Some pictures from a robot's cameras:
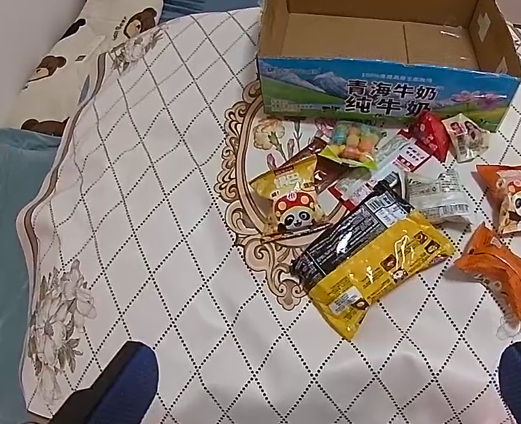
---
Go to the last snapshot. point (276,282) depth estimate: 42.6 centimeters
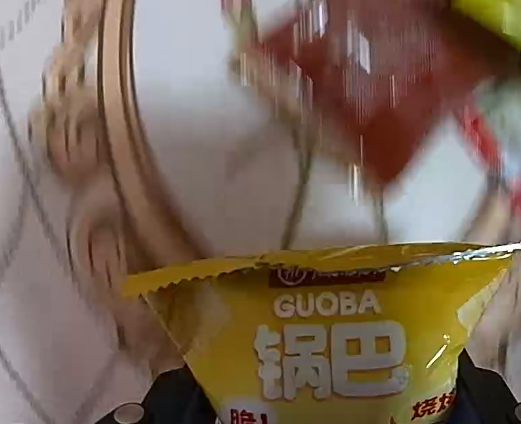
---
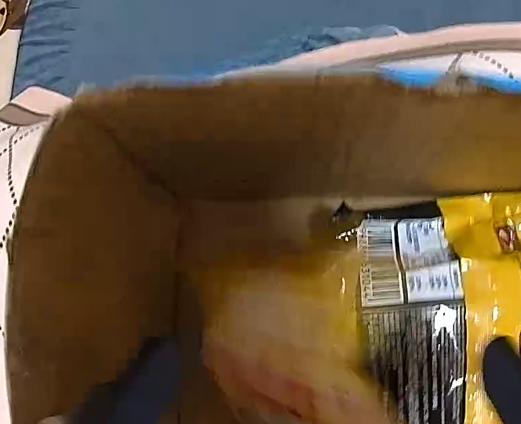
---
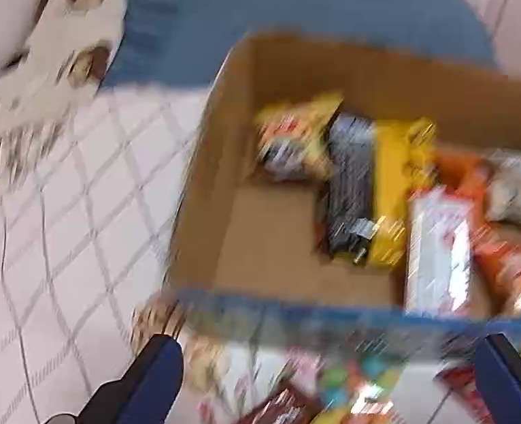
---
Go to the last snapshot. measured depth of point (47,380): 30.3 centimeters
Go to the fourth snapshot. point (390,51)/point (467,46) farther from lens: point (467,46)
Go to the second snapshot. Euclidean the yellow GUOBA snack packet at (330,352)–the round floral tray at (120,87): 8.5 centimeters
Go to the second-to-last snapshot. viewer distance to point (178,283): 18.8 centimeters
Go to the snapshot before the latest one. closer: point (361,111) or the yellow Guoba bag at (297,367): point (361,111)
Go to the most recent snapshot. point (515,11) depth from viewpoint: 143.9 centimeters
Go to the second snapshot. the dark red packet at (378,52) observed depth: 10.1 centimeters
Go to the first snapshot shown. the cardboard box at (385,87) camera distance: 43.1 centimeters
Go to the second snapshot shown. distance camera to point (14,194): 11.0 centimeters
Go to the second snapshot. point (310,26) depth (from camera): 10.1 centimeters
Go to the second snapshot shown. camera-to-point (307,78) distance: 10.2 centimeters
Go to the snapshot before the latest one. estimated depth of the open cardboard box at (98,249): 12.8 centimeters
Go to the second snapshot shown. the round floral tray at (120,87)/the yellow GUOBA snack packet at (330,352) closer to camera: the yellow GUOBA snack packet
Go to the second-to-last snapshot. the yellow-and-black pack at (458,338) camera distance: 13.8 centimeters
